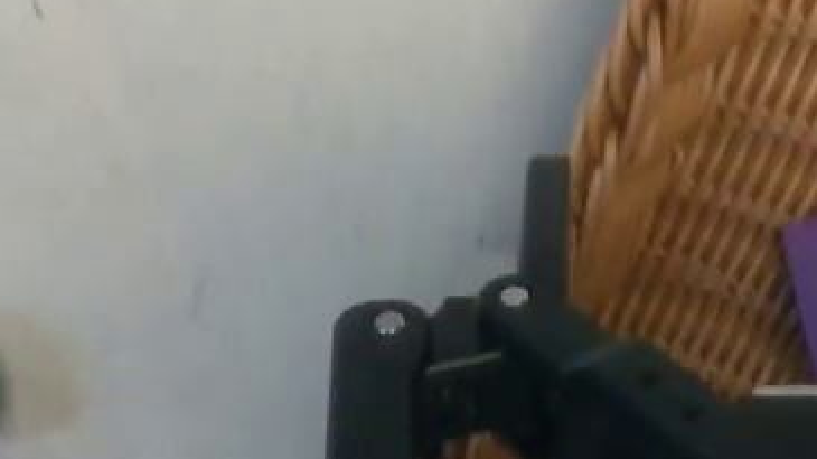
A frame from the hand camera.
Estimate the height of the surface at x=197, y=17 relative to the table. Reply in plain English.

The surface at x=197, y=17 is 0.0 inches above the table.

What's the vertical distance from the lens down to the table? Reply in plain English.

The lens's height over the table is 14.0 inches.

